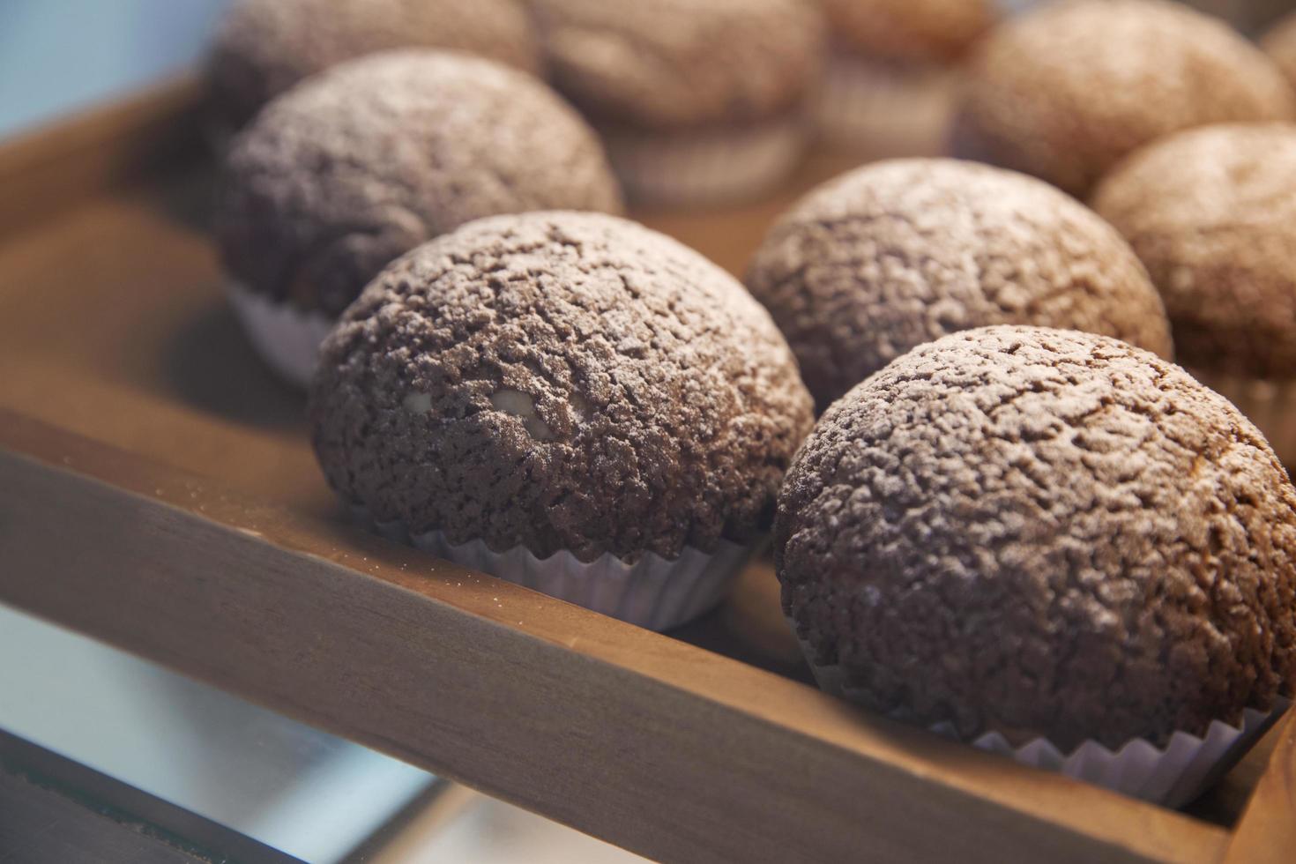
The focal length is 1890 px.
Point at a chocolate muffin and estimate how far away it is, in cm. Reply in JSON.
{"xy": [562, 399], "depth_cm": 32.0}
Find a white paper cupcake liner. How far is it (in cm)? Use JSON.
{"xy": [1116, 766], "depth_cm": 29.0}
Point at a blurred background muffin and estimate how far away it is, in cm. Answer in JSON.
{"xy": [941, 268], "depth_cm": 35.9}
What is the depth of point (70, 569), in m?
0.33
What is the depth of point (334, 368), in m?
0.34
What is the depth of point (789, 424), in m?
0.34
